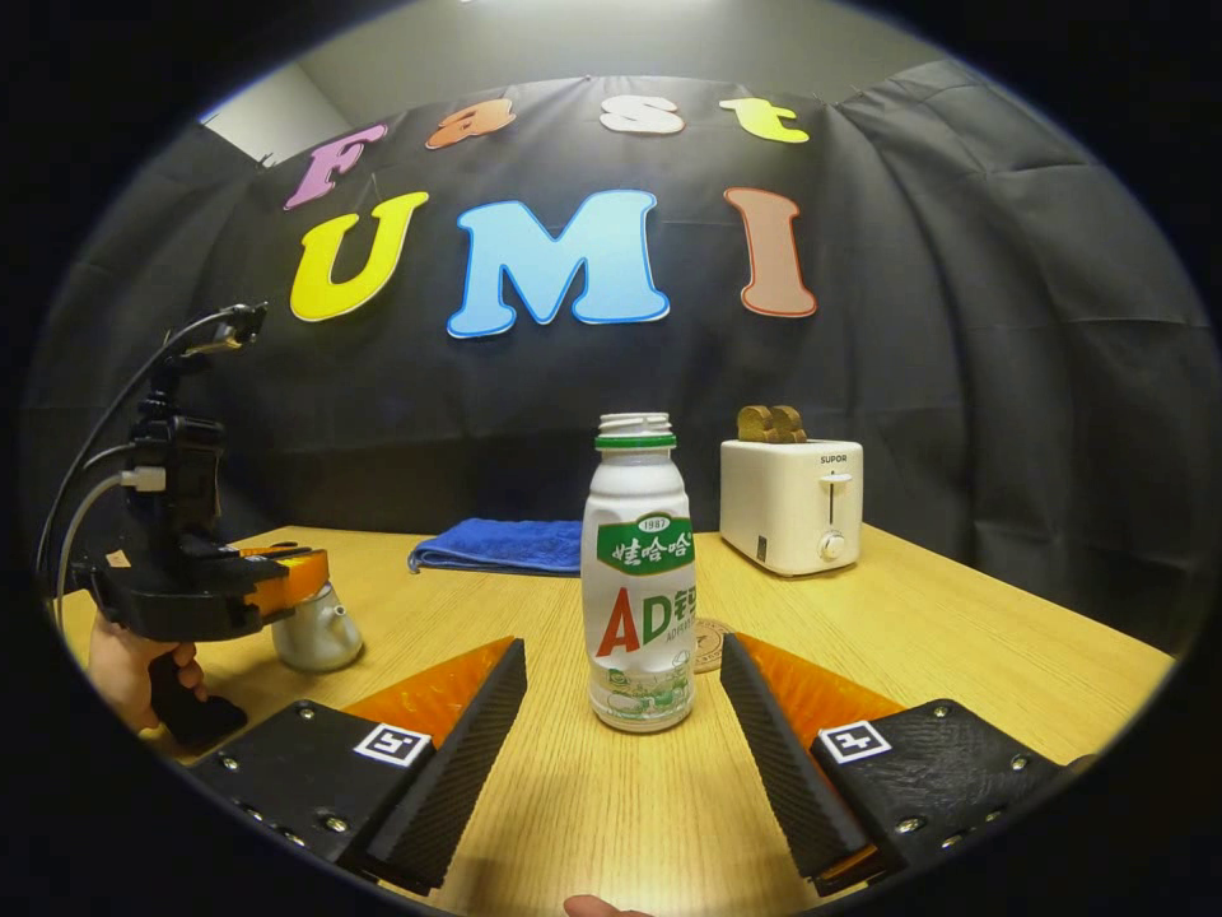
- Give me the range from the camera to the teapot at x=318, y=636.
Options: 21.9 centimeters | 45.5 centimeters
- 21.9 centimeters
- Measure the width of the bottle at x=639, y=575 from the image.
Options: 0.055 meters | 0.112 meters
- 0.055 meters
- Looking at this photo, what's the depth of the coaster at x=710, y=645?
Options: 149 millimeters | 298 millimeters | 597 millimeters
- 298 millimeters
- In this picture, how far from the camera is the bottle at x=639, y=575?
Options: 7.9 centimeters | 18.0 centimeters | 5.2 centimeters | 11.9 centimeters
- 18.0 centimeters
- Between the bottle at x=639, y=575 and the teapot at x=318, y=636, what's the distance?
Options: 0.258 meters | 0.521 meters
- 0.258 meters
